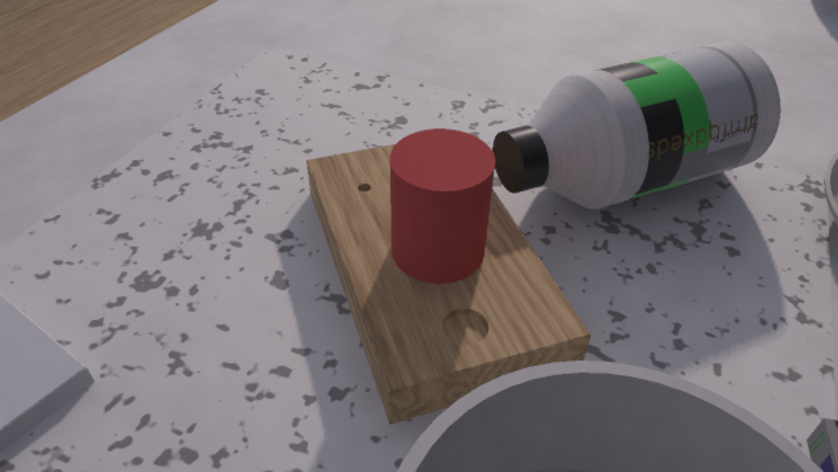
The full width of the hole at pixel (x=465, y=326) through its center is 18 mm.
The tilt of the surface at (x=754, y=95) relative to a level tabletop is 47 deg.
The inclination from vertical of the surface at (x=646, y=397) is 3 deg.
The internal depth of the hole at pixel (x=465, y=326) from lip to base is 3 mm.
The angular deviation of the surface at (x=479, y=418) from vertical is 3 deg.
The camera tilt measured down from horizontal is 43 deg.
